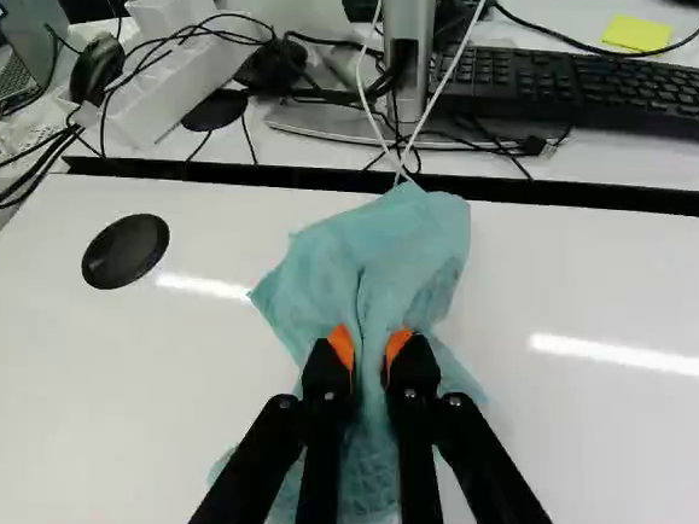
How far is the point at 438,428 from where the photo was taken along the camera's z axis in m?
0.113

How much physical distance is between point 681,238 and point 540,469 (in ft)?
0.775

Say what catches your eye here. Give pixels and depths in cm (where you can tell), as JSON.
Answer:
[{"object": "green towel", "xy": [391, 248]}, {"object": "round black cap", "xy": [126, 252], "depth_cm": 30.2}, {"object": "keyboard", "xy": [598, 88], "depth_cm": 28.2}]

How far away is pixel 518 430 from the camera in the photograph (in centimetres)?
17.6

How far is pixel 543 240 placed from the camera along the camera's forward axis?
0.806 ft

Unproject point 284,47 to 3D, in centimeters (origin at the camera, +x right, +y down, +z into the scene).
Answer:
(-8.1, -26.9, 38.2)

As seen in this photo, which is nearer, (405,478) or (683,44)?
(405,478)

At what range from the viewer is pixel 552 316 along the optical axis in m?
0.211

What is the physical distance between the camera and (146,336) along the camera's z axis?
25.2 cm

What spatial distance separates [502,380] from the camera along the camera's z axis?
0.193 meters

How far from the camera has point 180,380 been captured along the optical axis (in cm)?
22.8

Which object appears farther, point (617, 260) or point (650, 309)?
point (617, 260)

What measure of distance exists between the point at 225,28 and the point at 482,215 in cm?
42.6

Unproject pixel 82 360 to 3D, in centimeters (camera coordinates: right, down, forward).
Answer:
(-22.6, 8.4, 24.9)

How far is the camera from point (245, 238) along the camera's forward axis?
292 mm

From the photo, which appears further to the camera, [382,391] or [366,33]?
[366,33]

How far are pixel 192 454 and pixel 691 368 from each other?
0.356m

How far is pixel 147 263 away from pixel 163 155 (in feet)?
0.509
